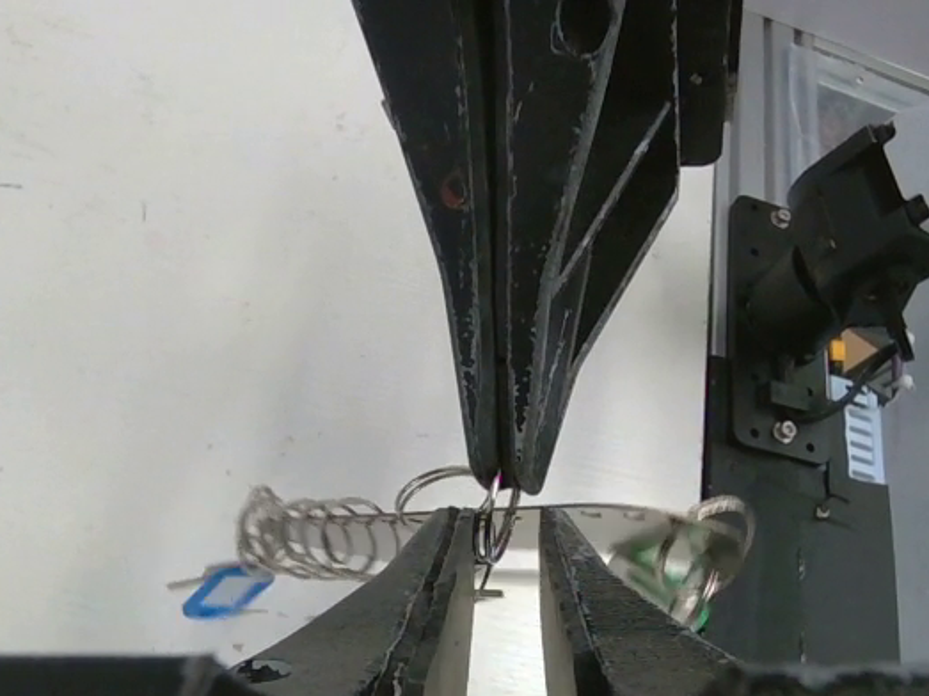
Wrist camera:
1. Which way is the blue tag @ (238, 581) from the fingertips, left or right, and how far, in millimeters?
left 130
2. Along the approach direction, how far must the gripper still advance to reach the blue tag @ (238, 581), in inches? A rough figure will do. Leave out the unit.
4
